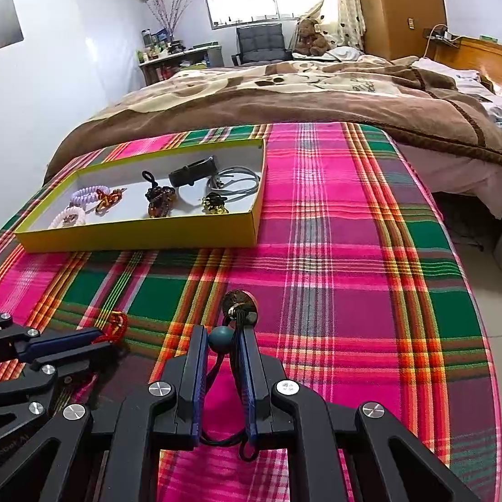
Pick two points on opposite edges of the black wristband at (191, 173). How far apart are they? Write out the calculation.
Real size ≈ 5.0 cm
Edge pixels: (169, 182), (216, 165)
Size in pixels = sqrt((216 - 169)^2 + (182 - 165)^2) = 50 px
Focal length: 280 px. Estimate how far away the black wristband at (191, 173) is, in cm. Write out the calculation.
Distance = focal length * real size / size in pixels = 280 * 5.0 / 50 = 28.0 cm
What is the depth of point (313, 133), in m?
0.361
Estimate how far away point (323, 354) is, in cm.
14.3
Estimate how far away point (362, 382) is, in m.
0.125
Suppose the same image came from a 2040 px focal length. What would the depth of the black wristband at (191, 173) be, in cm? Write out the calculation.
Distance = focal length * real size / size in pixels = 2040 * 5.0 / 50 = 204.0 cm
